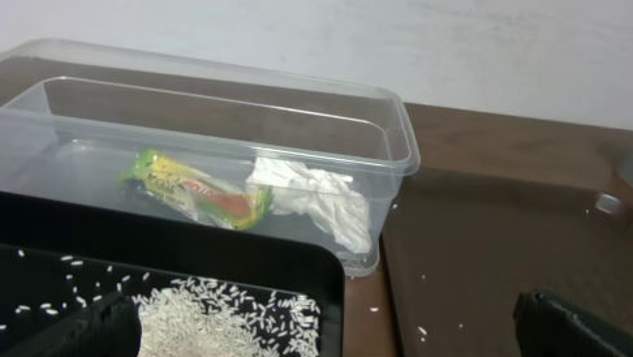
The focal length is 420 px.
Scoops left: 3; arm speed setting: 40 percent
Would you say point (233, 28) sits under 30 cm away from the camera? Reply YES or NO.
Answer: NO
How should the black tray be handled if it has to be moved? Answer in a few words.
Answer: Keep it level, move slowly
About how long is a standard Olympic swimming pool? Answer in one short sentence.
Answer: An Olympic swimming pool is 50 metres long.
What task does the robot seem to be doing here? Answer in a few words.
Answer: Clearing up scattered white grains
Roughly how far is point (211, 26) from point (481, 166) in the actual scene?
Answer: 39.0 cm
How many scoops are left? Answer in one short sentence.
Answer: There are 3 scoops left.
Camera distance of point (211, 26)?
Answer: 55.7 cm
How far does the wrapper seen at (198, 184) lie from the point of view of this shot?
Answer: 28.9 cm
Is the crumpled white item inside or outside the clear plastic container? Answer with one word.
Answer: Inside
